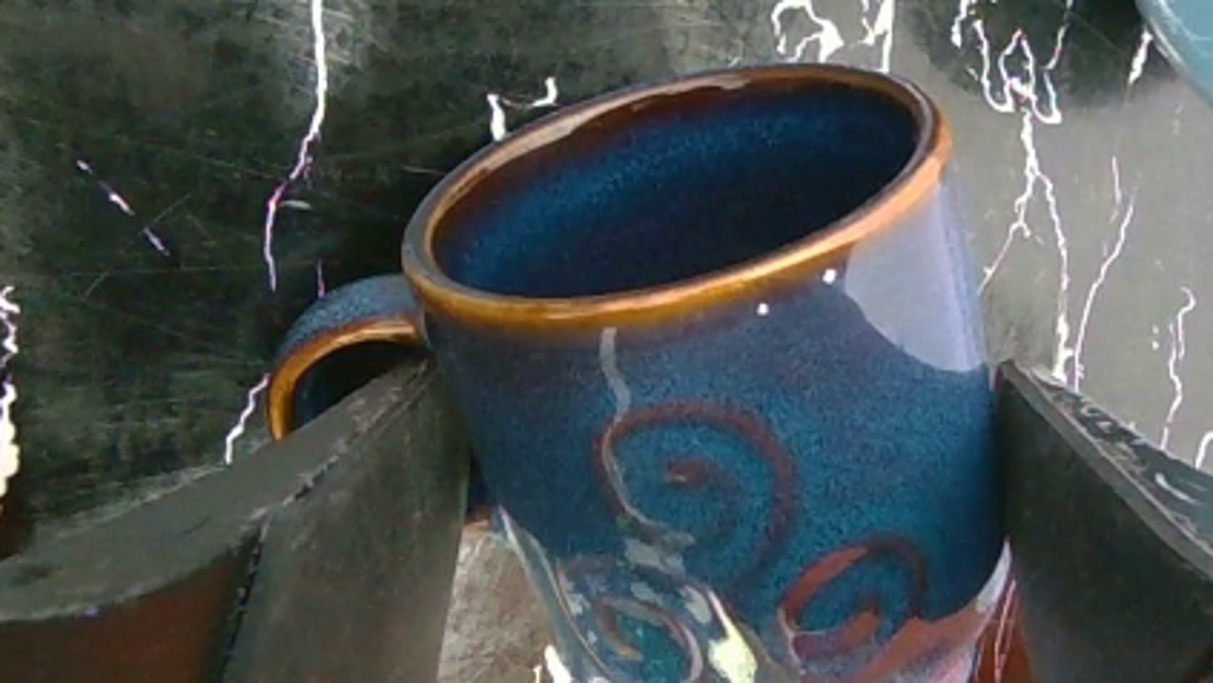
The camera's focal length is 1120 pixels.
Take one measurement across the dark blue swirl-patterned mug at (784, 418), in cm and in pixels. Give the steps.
Actual span ≈ 8.5 cm
Opposite edges: (473, 158), (997, 596)
Apparent span = √((997 − 473)² + (596 − 158)²) = 683 px
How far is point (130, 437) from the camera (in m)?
0.138
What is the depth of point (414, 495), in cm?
11.8
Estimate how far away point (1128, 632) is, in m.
0.099
